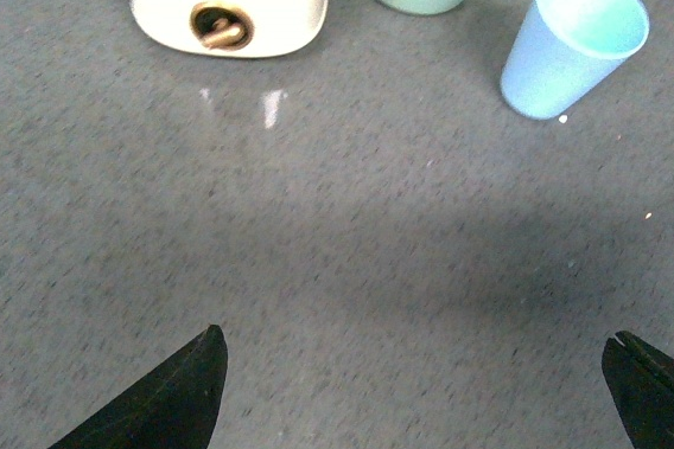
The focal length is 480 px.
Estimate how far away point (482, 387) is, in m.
0.28
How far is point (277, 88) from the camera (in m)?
0.34
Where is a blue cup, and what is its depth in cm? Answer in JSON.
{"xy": [586, 20], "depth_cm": 33.4}
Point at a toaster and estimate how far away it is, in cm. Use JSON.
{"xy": [211, 5], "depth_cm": 27.3}
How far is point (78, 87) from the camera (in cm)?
31.0
